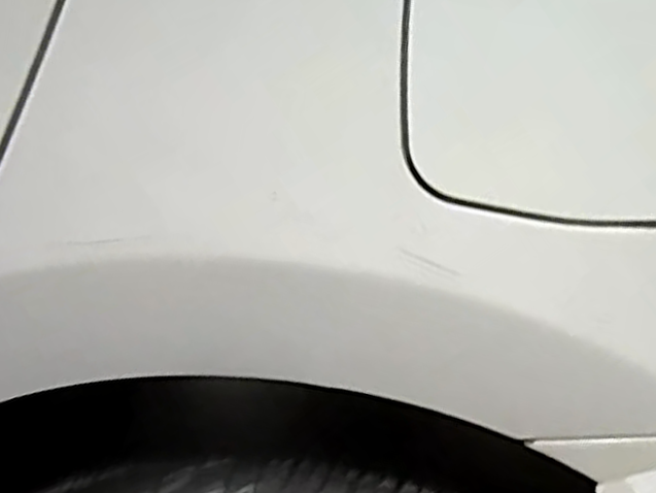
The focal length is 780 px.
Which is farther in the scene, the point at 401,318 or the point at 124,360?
the point at 124,360

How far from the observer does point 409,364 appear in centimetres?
40.6

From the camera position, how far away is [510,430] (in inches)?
16.30

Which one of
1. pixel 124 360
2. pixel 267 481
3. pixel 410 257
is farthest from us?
pixel 267 481

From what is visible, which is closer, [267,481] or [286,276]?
[286,276]

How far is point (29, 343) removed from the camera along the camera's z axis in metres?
0.44

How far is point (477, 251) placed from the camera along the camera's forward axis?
385mm

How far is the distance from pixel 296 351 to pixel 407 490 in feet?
0.52

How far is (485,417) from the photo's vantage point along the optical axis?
1.355 ft

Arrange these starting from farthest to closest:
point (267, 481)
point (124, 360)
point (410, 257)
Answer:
1. point (267, 481)
2. point (124, 360)
3. point (410, 257)

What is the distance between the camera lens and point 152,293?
416mm

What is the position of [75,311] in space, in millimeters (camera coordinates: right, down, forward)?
(-134, 35, 431)

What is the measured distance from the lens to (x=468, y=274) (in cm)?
38.4

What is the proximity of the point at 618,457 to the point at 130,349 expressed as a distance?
0.27 meters

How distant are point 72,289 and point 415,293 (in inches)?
7.15

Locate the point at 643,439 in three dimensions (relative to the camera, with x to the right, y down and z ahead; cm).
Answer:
(16.8, 10.3, 40.8)

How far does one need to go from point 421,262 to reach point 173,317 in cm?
13.6

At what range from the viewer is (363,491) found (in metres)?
0.52

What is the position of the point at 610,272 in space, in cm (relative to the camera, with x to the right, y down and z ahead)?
(14.4, 1.3, 38.9)

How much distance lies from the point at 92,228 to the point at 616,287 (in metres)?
0.27

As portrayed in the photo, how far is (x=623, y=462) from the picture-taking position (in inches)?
16.33

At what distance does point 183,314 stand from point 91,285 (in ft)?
0.17
